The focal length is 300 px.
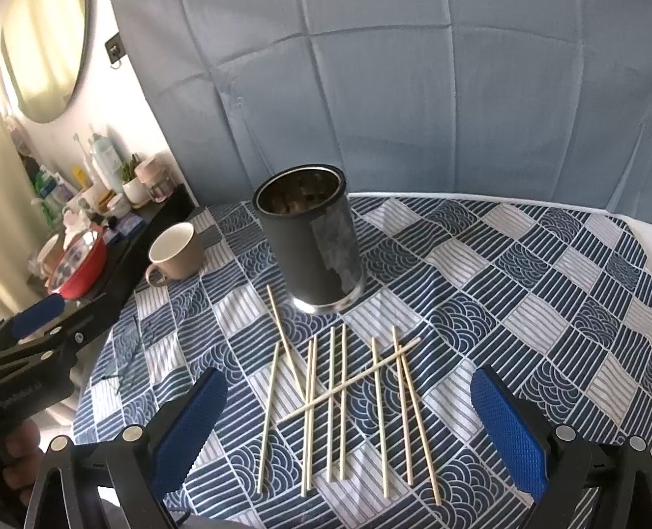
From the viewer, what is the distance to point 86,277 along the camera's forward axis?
451 mm

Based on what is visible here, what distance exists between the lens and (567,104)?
0.310m

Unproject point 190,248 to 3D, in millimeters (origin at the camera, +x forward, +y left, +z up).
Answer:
(492, 237, 30)

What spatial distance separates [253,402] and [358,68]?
49.0 cm

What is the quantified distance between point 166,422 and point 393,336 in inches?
12.61

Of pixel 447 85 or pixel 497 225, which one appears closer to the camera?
pixel 447 85

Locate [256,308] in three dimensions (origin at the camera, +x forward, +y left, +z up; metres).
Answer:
(0.437, 0.103, -0.064)

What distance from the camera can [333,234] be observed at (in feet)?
1.080

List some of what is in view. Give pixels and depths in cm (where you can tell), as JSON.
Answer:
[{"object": "dark holder", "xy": [310, 241], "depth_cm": 32.4}, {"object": "mug", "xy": [176, 253]}]

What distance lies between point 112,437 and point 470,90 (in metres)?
0.763

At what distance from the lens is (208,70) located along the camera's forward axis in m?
0.437

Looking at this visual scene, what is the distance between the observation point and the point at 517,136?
38.9 centimetres

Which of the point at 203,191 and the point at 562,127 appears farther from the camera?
the point at 203,191

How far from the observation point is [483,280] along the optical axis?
0.386 meters

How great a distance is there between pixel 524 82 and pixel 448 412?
1.543 feet

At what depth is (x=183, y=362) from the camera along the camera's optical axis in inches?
15.54

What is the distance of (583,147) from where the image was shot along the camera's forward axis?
34.4 cm

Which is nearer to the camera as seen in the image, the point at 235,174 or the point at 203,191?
the point at 235,174
